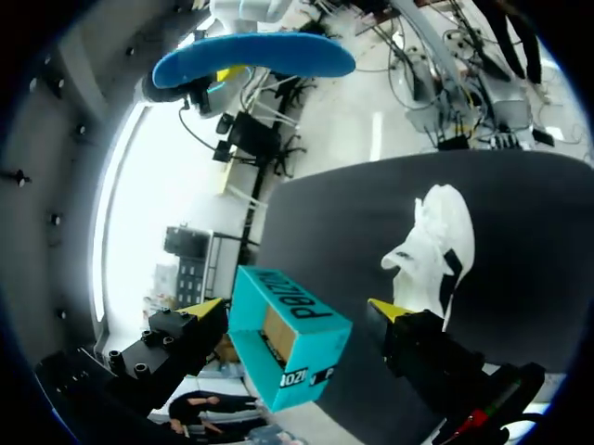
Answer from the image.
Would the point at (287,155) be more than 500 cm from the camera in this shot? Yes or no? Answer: No
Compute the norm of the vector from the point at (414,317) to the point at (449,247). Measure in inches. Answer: About 9.0 in, straight-line.
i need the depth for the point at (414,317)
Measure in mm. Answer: I'd estimate 73 mm.
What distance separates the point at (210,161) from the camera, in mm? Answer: The point at (210,161) sits about 2722 mm away.
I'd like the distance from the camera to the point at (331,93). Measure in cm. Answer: Approximately 209.2 cm.
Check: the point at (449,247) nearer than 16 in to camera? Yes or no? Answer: Yes
